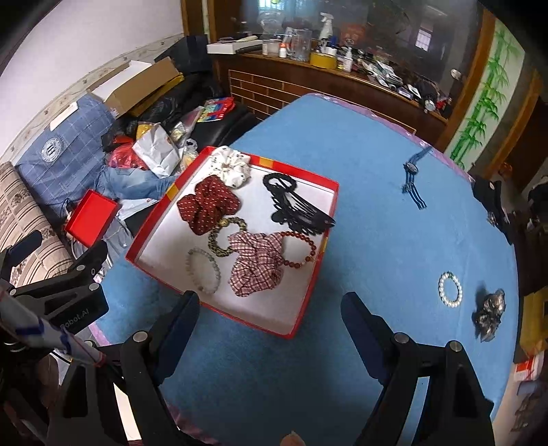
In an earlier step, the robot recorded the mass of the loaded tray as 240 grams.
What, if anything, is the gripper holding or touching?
The gripper is not holding anything.
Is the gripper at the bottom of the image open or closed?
The gripper is open.
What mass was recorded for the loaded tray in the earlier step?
The recorded mass of the loaded tray was 240 grams.
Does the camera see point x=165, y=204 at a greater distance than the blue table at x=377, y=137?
No.
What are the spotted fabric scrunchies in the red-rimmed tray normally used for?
Tying back hair
